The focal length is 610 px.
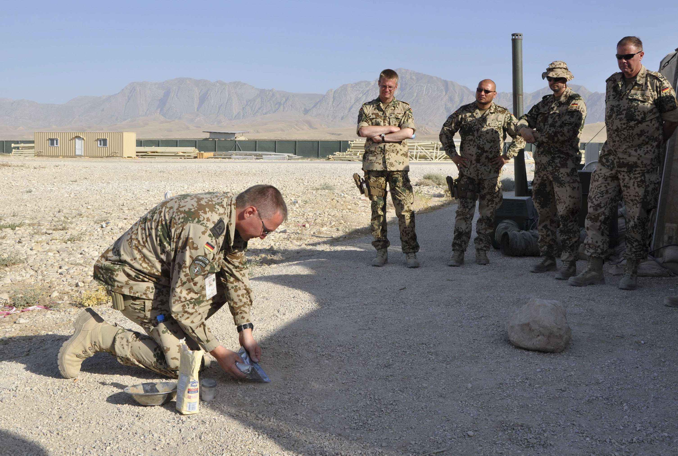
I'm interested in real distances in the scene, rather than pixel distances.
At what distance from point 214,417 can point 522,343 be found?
2.18m

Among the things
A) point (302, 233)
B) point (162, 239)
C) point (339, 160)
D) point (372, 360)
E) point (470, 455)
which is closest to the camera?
point (470, 455)

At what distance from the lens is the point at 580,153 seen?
643 centimetres

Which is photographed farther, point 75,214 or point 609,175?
point 75,214

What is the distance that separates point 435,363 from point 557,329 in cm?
87

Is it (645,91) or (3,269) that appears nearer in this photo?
(645,91)

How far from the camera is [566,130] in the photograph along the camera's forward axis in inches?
240

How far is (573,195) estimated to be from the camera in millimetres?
6152

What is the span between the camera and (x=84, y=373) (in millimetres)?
4023

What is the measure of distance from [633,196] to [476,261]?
6.88 ft

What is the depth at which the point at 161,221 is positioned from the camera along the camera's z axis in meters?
3.53

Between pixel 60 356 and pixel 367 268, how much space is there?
12.6 feet

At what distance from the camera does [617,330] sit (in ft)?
15.1

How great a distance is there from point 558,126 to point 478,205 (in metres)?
1.24

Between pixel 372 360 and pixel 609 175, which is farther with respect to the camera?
pixel 609 175

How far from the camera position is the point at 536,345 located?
4.20 m

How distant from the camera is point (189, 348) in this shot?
12.7 feet

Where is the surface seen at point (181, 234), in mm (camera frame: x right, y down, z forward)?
(-894, 39, 3447)

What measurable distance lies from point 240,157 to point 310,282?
116 ft

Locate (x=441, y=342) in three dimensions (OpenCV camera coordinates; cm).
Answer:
(76, 85, 451)

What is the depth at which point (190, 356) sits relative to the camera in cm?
330

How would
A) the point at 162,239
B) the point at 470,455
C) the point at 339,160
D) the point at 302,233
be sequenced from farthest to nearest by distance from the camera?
the point at 339,160
the point at 302,233
the point at 162,239
the point at 470,455

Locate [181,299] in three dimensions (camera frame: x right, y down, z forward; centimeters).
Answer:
(-89, 41, 346)
